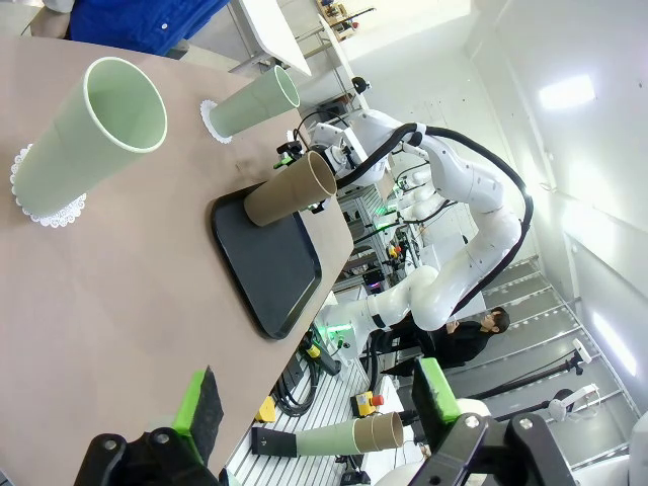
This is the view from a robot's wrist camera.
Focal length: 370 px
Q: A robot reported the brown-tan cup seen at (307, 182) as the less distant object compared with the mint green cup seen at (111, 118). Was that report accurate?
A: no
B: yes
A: A
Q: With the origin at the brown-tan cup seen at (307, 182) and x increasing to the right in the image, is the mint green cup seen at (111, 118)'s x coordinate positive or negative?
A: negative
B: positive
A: A
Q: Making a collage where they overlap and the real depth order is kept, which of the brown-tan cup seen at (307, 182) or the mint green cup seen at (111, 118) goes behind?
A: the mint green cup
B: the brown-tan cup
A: B
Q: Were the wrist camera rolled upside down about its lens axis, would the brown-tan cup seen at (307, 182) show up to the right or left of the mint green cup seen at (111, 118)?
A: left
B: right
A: A
